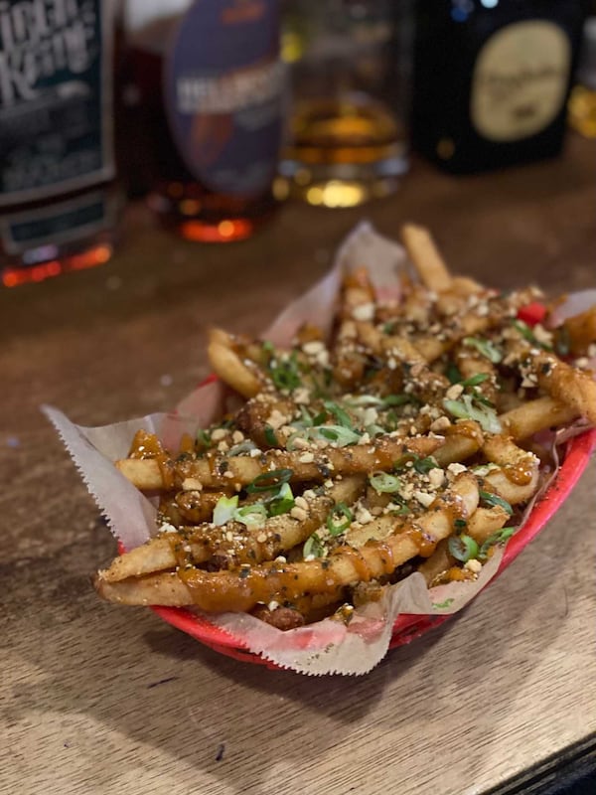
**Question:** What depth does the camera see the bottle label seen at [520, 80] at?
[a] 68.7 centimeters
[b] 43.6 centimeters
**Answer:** a

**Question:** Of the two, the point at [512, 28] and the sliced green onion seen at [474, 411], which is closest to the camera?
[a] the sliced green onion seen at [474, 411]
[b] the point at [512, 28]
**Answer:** a

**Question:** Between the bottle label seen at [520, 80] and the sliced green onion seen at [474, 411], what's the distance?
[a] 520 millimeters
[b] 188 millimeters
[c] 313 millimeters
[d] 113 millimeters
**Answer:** c

